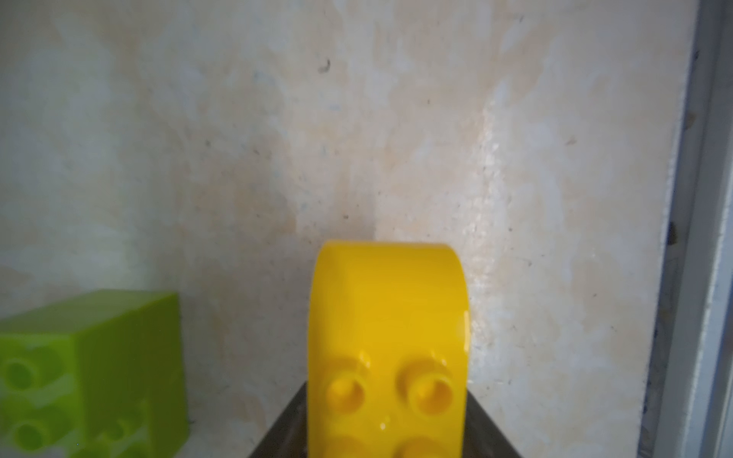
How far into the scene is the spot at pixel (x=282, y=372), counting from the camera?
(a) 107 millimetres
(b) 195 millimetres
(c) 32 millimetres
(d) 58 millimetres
a
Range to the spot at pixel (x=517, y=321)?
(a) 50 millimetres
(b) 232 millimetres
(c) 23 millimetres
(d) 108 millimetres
d
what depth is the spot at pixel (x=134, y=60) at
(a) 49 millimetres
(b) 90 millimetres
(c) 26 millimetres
b
